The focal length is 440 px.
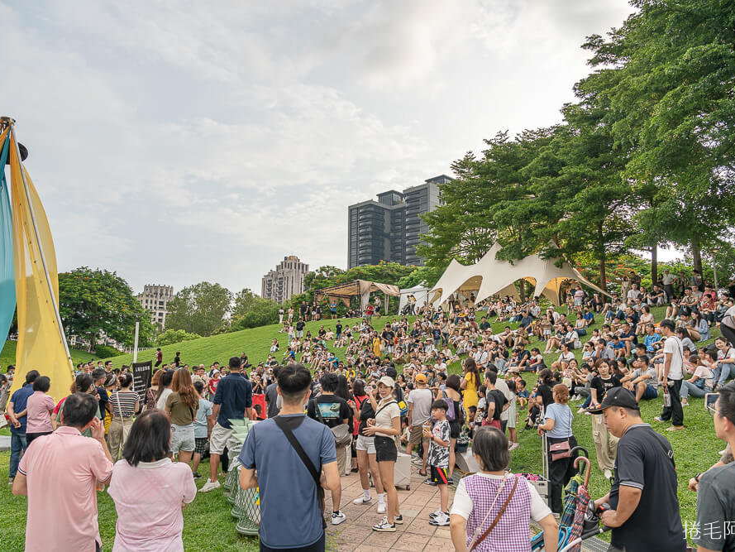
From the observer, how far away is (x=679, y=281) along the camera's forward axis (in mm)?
19867

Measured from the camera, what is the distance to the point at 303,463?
258 cm

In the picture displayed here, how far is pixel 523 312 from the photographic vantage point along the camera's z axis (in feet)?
68.2

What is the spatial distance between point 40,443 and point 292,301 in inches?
2355

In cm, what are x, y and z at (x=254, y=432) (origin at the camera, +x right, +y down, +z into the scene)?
(-70, 97, 269)

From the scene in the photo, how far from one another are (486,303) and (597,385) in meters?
21.3

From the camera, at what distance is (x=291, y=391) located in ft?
8.88

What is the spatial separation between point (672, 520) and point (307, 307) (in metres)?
35.8

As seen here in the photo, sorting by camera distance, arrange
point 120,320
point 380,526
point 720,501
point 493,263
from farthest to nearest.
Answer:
1. point 120,320
2. point 493,263
3. point 380,526
4. point 720,501

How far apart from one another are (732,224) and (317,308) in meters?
27.7

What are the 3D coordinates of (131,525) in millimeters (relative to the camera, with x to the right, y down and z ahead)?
(-1340, 1420, 2442)

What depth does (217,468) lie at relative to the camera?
6.73 m

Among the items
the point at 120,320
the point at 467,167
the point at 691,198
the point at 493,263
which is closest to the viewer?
the point at 691,198

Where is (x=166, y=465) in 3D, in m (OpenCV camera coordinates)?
(-1.18, 1.11, 2.53)

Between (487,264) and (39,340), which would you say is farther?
(487,264)

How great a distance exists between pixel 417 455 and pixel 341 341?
60.7ft

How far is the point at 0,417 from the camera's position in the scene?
12.2 meters

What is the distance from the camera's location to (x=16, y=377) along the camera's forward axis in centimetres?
788

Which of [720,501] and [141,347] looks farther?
[141,347]

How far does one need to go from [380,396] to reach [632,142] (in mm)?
17213

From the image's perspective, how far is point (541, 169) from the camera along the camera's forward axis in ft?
79.1

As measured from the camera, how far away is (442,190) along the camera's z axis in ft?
112

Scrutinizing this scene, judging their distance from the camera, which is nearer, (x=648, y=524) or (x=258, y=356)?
(x=648, y=524)
